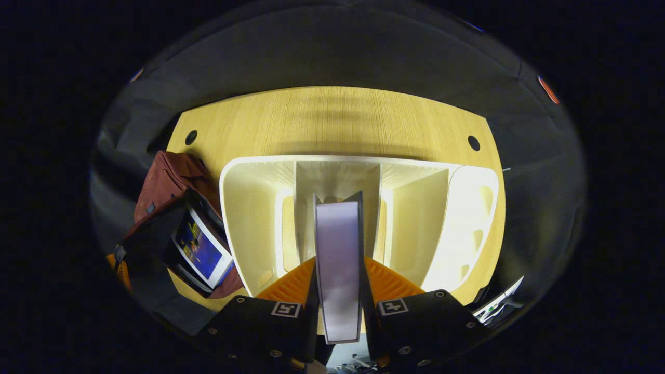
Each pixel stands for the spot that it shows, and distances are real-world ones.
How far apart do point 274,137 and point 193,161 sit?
0.747 ft

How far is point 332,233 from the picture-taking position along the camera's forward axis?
125mm

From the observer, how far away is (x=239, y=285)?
272mm

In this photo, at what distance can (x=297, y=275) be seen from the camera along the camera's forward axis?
0.11m

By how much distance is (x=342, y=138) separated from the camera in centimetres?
33.0

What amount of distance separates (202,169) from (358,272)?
420mm

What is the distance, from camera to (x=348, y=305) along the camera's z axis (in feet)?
0.36

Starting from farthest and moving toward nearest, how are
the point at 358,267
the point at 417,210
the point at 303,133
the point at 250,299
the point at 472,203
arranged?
1. the point at 303,133
2. the point at 417,210
3. the point at 472,203
4. the point at 358,267
5. the point at 250,299

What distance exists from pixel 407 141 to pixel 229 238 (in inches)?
15.10

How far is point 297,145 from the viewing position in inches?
12.99

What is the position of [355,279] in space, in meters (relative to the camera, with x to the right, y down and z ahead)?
(0.018, 0.080, 0.117)

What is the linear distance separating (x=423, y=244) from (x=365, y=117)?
1.008 feet

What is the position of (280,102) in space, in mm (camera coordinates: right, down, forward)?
(-130, -249, 340)

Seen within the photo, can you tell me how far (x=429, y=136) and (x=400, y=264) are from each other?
33.0 centimetres

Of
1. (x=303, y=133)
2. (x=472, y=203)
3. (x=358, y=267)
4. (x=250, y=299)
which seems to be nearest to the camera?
(x=250, y=299)

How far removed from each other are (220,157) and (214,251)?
0.25 meters

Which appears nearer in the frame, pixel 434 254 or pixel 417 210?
pixel 434 254

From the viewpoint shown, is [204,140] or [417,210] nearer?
[417,210]

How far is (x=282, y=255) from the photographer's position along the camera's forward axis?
0.32m

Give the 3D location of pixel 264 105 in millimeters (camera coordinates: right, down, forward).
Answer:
(-172, -246, 341)

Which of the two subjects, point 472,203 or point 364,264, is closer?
point 364,264

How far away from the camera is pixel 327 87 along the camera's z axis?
1.108 ft

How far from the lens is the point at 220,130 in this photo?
340mm
